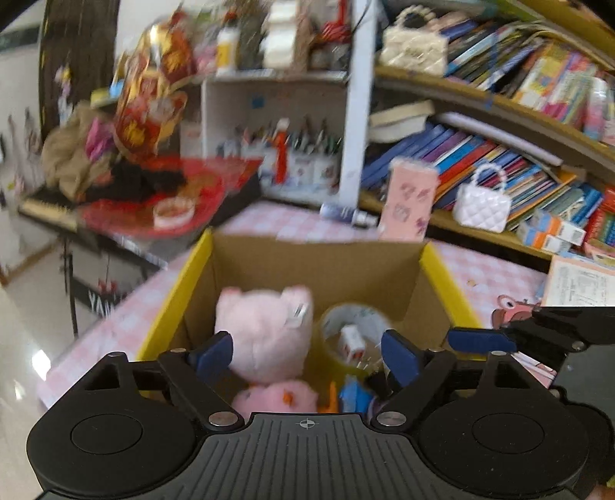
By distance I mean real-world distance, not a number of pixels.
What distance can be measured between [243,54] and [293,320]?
70.2cm

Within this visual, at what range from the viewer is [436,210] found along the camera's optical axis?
0.59 metres

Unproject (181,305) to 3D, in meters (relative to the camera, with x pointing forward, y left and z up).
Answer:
(0.207, 0.099, -0.031)

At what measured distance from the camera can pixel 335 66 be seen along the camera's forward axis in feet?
1.75

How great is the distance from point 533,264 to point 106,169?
3.870 ft

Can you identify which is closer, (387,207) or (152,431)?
(152,431)

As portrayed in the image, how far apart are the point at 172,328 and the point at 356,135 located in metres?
0.48

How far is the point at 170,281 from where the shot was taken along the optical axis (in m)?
0.39

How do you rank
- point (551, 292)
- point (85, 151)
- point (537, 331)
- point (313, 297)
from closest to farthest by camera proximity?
point (537, 331), point (313, 297), point (551, 292), point (85, 151)

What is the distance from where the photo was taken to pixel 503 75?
0.40 meters

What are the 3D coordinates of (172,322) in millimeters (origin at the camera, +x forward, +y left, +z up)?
(188, 99, -41)

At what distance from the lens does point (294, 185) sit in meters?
0.73

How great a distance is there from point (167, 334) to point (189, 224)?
0.33 meters

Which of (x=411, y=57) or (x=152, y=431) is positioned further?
(x=411, y=57)

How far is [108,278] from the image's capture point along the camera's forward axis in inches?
42.97

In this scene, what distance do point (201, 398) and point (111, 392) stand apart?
0.03 meters

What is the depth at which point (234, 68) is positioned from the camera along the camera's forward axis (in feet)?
1.90

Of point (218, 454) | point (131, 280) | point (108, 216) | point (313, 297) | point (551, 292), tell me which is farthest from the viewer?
point (131, 280)

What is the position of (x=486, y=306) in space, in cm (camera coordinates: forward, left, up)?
(38.7, -27.9, -6.5)

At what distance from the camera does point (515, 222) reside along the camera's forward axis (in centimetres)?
53.6

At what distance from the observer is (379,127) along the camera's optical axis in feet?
1.74

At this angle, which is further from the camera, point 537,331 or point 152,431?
point 537,331

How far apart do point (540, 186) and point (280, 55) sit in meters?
0.62
